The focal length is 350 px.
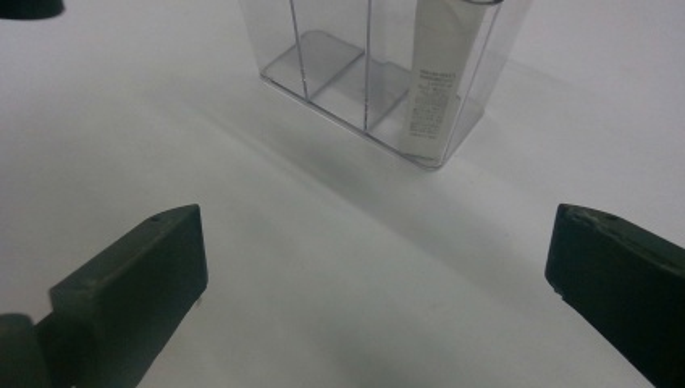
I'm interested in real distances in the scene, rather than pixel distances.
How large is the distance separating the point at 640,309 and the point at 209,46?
25.3 cm

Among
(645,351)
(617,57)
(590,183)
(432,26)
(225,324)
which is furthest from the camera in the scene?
(617,57)

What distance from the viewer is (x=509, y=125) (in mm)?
189

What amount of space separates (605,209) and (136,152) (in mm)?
234

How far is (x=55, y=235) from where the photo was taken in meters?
0.161

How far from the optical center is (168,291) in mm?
74

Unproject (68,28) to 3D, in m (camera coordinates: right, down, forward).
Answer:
(-0.196, -0.118, 0.250)

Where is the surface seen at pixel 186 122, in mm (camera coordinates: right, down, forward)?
(-88, -40, 198)

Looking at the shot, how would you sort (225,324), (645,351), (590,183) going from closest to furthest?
(645,351), (225,324), (590,183)

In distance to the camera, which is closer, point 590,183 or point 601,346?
point 601,346

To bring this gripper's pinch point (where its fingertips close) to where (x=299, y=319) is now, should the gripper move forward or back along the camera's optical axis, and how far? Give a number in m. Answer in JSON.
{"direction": "forward", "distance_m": 0.027}

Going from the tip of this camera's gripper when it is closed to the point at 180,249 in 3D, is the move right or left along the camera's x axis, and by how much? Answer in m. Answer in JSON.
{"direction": "left", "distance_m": 0.045}

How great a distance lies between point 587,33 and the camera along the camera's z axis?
23.0cm

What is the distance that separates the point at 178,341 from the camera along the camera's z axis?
0.444 ft

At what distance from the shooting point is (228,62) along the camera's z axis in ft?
0.738

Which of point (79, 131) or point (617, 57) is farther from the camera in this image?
point (617, 57)

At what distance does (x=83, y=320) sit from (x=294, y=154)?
137mm

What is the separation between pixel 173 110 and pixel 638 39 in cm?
29.4

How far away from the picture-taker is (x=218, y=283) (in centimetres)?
14.7

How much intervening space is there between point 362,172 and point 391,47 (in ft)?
0.207

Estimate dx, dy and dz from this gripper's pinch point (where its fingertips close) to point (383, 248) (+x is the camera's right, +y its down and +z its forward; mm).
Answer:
(10, 17, 42)

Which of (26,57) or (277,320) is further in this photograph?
(26,57)

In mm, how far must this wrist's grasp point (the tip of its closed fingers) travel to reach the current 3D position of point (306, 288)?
52

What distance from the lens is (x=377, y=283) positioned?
0.146 metres

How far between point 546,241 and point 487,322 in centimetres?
4.7

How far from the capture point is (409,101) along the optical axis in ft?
0.477

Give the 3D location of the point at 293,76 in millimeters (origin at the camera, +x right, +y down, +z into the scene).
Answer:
(-27, -64, 193)
